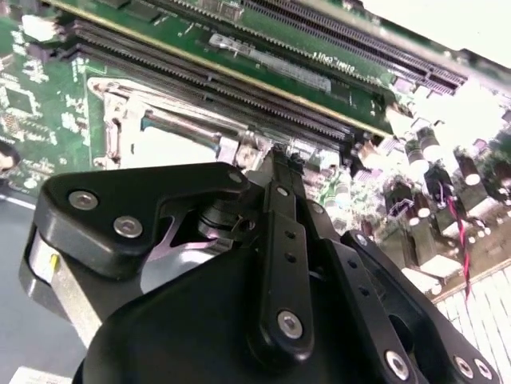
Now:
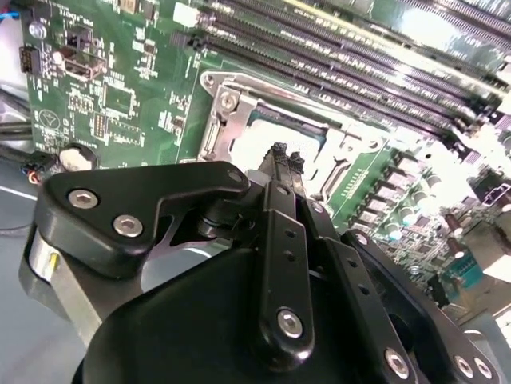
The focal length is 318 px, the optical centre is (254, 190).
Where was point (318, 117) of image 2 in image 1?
[209, 125]
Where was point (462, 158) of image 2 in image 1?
[352, 177]
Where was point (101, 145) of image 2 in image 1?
[16, 141]
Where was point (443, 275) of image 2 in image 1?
hidden
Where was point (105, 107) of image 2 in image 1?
[10, 107]
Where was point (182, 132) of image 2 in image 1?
[88, 133]
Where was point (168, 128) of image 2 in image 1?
[74, 129]
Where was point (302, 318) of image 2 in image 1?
on the gripper
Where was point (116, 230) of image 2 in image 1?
on the gripper
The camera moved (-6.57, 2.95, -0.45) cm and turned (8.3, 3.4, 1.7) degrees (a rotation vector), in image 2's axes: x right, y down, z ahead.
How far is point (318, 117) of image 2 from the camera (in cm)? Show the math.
Same point in image 1: (209, 125)
Lens distortion: small
With the camera's turn undone = (209, 125) rotated by (-8.3, -3.4, -1.7) degrees = (189, 173)
Shift in x = 189 - 318 = -129 px
Pixels from centre = 189 - 254 = -65 px
Depth = (focal length · move right - pixels from centre · move ahead) / shift = (318 · (-6.57) - (-65) · (-0.45)) / (-129) = (-2089.26 - 29.25) / (-129) = -2118.51 / (-129) = 16.4 cm
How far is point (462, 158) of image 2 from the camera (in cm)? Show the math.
Same point in image 1: (352, 177)
Lens distortion: small
With the camera's turn undone = (352, 177) rotated by (-8.3, -3.4, -1.7) degrees = (332, 220)
Shift in x = 332 - 462 = -130 px
Pixels from centre = 332 - 254 = 78 px
Depth = (focal length · move right - pixels from centre · move ahead) / shift = (318 · (-6.57) - 78 · (-0.45)) / (-130) = (-2089.26 - (-35.1)) / (-130) = -2054.16 / (-130) = 15.8 cm
